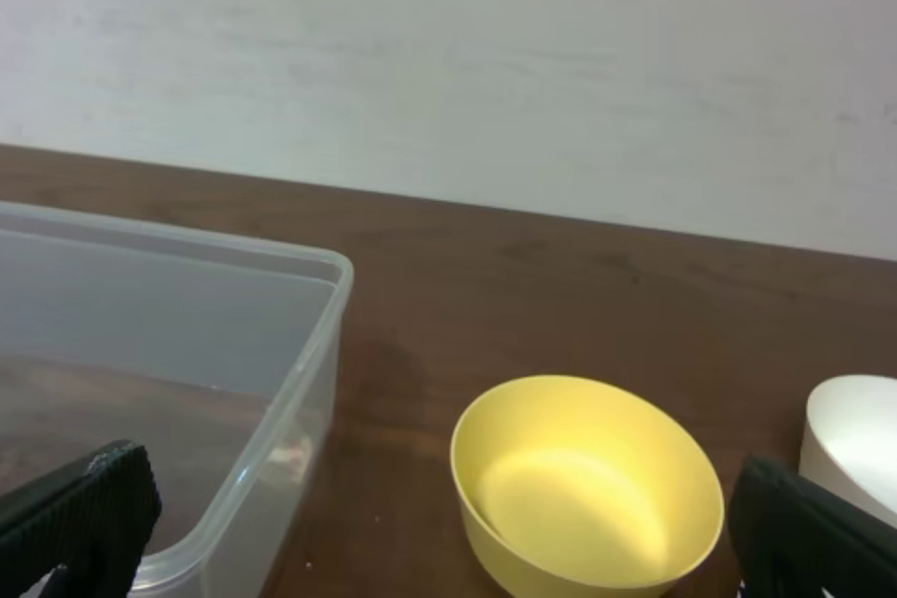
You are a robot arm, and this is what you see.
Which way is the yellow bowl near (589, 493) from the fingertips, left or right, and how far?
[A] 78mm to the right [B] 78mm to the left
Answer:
A
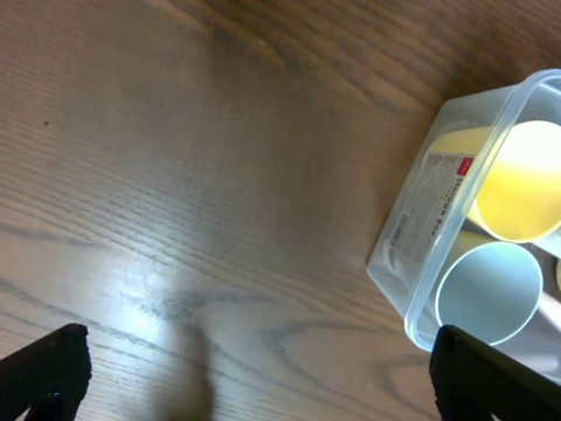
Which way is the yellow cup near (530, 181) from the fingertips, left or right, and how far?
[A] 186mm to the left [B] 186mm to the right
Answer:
B
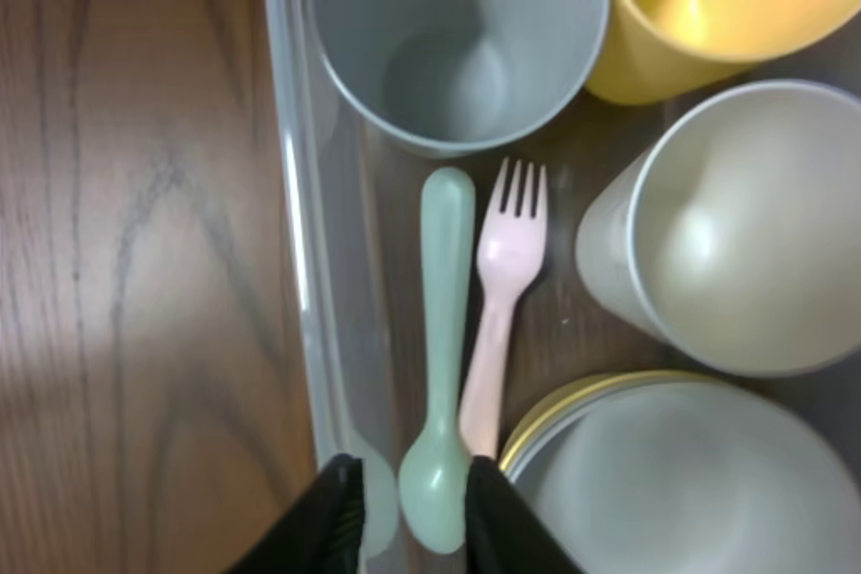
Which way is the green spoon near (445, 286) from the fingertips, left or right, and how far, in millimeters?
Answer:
14mm to the right
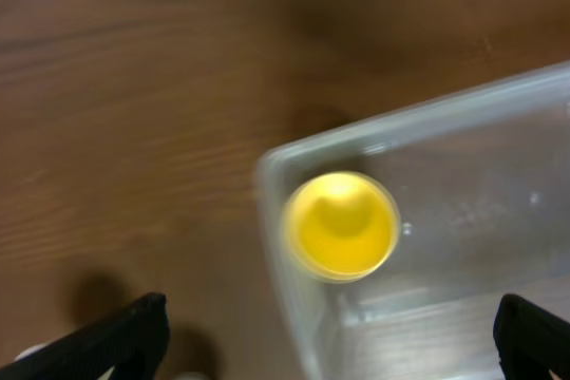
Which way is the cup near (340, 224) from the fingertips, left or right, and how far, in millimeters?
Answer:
11mm to the right
